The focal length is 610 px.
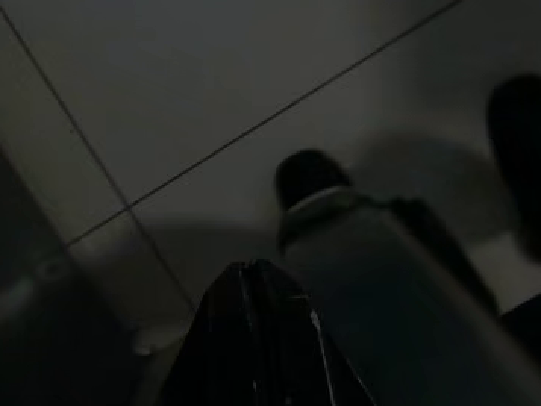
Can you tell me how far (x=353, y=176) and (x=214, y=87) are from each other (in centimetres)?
16.7

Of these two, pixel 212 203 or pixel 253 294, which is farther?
pixel 212 203

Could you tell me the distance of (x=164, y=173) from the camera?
611mm

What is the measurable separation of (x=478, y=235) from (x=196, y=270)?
29.5 centimetres

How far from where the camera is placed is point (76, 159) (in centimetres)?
59.6

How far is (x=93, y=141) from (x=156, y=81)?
8.7 cm

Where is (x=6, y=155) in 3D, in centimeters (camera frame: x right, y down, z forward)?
(-26.1, -4.7, 58.0)

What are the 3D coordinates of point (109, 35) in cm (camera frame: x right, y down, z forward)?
(-15.6, -16.3, 58.0)

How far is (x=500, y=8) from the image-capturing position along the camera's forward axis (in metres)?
0.620

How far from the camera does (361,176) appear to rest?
63.5cm

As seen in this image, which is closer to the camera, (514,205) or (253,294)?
(253,294)

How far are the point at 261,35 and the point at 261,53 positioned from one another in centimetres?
1.7

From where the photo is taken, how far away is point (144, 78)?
1.938 feet

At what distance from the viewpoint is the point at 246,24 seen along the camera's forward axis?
1.945 feet

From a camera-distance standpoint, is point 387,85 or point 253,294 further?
point 387,85

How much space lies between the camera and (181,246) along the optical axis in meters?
0.626

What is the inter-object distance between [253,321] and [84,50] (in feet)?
1.796

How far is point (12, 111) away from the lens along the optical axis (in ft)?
1.889

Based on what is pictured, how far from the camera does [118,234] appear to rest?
613 mm

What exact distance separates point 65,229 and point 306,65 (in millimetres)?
293

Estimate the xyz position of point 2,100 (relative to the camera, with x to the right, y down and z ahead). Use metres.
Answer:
(-0.263, -0.100, 0.572)
